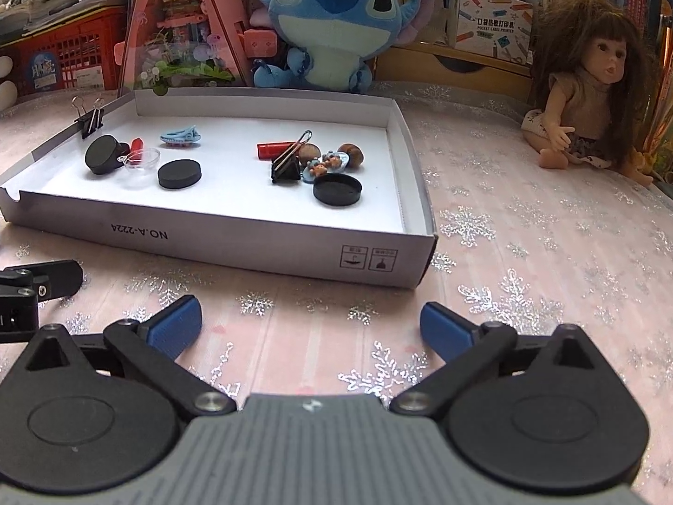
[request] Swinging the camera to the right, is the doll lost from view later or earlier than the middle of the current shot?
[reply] Later.
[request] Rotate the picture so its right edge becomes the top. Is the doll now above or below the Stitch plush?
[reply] Above.
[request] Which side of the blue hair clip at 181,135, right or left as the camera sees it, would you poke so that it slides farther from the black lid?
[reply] Right.
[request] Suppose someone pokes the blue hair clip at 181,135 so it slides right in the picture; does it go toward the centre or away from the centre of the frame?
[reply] Toward the centre.
